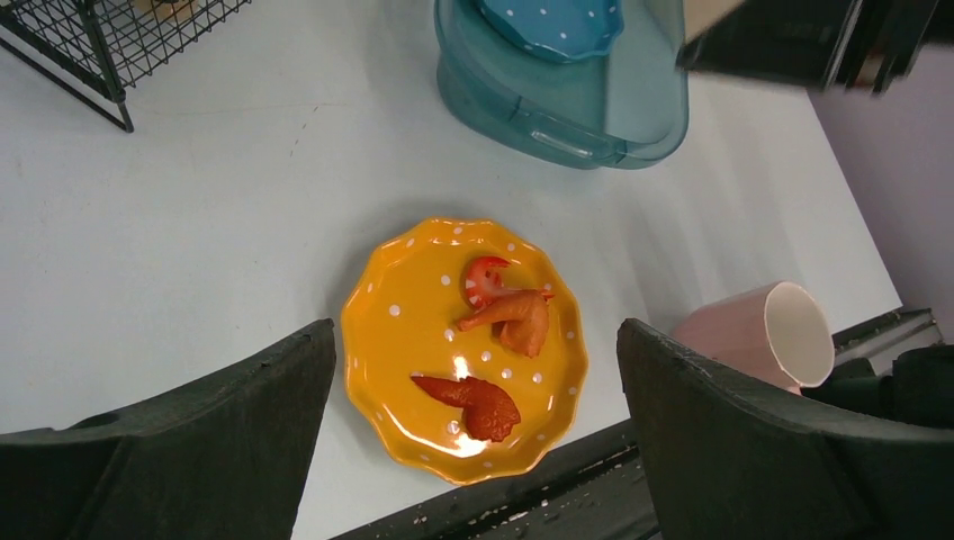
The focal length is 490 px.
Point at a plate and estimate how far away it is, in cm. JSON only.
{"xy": [405, 306], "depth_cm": 35.8}
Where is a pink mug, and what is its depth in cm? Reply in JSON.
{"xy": [759, 331], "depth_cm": 37.1}
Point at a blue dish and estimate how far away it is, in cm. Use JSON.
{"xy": [565, 30], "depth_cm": 52.1}
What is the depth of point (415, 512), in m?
0.331
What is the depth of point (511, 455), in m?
0.351
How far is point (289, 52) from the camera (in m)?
0.388
